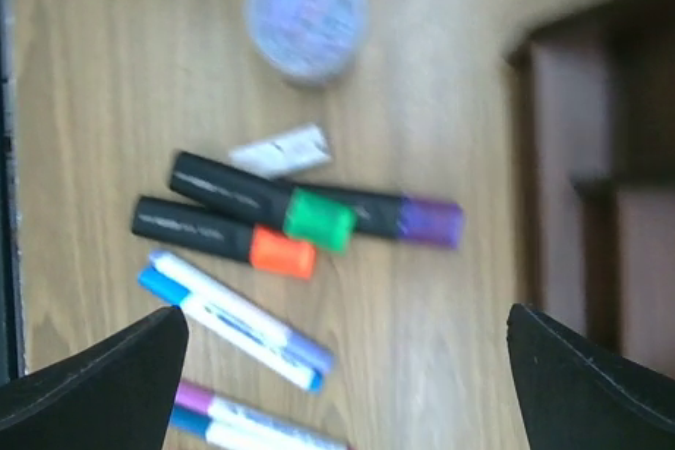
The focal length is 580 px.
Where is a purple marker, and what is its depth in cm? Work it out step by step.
Location: (400, 217)
Opposite edges: (375, 235), (381, 194)
Size in pixels = sqrt((381 - 375)^2 + (235 - 194)^2) = 41 px
True size: about 2.3 cm
Distance = focal length * true size / size in pixels = 580 * 2.3 / 41 = 32.5 cm
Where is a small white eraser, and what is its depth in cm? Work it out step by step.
Location: (299, 150)
Opposite edges: (239, 167), (325, 141)
Size in pixels = sqrt((325 - 239)^2 + (167 - 141)^2) = 90 px
True size: about 5.0 cm
Distance = focal length * true size / size in pixels = 580 * 5.0 / 90 = 32.2 cm
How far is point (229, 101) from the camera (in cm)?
33.4
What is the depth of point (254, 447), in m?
0.34
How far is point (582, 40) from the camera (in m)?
0.29
